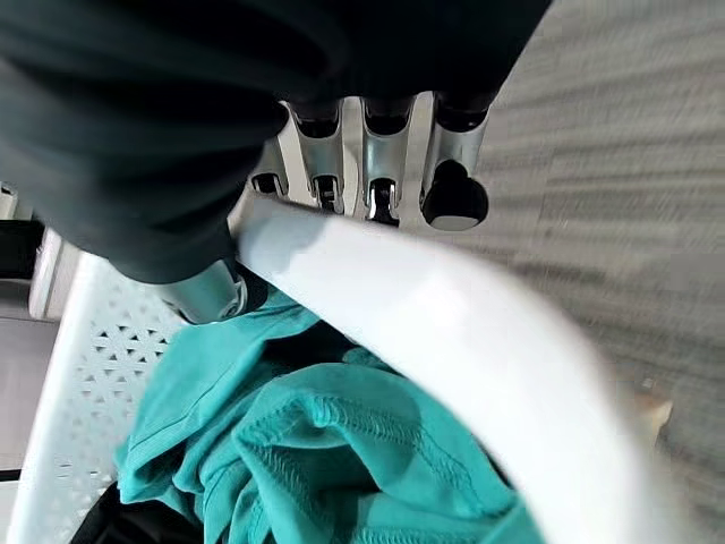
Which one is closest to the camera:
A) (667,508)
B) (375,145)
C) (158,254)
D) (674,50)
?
(667,508)

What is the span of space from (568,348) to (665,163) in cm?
59.6

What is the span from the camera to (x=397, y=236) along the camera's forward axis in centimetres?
8.2

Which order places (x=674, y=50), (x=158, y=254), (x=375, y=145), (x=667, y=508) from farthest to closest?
(x=674, y=50)
(x=375, y=145)
(x=158, y=254)
(x=667, y=508)

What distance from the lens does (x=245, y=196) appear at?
0.11 metres

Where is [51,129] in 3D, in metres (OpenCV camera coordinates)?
(-0.040, -0.022, 0.048)

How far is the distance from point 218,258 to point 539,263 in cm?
58.4

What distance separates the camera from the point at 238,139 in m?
0.06

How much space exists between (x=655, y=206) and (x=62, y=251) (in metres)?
0.79

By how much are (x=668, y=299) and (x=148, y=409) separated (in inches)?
22.72

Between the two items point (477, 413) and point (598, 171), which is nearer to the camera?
point (477, 413)

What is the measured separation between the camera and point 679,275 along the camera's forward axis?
0.45 meters

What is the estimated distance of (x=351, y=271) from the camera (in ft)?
0.28

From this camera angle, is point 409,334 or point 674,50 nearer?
point 409,334

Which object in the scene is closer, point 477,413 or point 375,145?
point 477,413

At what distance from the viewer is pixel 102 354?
7.47 inches

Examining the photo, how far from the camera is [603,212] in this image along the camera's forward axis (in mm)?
517

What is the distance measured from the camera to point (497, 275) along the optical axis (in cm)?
7.1

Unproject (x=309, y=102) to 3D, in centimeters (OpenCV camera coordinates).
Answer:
(-0.8, -4.3, 8.2)

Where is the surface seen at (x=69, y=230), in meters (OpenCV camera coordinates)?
(-0.050, -0.011, 0.065)

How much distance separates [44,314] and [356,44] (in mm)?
578

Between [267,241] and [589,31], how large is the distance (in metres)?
0.74

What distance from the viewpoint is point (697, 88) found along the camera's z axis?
46.3cm
